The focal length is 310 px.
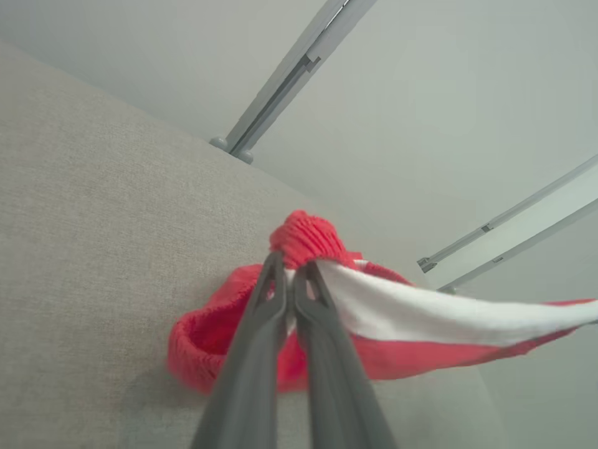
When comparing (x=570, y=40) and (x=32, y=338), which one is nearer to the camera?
(x=32, y=338)

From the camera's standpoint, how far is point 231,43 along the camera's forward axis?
546 mm

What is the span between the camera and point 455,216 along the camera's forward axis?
3.663 ft

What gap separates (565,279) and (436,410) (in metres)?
0.864

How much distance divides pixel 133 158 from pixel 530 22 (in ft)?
2.719

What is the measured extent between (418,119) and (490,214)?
2.058 ft

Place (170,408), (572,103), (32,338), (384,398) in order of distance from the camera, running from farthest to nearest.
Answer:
(572,103) → (384,398) → (170,408) → (32,338)

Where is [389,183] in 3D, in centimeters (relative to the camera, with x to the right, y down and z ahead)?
(27.2, -12.4, 91.0)

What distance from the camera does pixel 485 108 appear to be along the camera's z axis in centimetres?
78.3

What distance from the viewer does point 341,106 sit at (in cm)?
69.3

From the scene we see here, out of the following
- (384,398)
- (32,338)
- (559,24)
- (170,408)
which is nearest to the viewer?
(32,338)

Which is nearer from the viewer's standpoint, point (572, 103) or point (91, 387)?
point (91, 387)

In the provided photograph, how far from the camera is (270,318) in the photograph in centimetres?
7.5

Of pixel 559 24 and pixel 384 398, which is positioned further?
pixel 559 24

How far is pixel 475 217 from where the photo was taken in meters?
1.146

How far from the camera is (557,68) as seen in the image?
73.4 centimetres

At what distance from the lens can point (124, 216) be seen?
22.6 cm

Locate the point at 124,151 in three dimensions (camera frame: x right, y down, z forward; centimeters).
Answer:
(-15.6, -6.6, 27.2)

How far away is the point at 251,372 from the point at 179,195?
25.0 centimetres

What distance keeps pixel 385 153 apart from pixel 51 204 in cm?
76.5

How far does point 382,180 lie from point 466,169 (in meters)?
0.281

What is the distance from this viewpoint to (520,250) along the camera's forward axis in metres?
1.053

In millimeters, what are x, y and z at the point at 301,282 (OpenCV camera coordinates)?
(1, 17, 89)
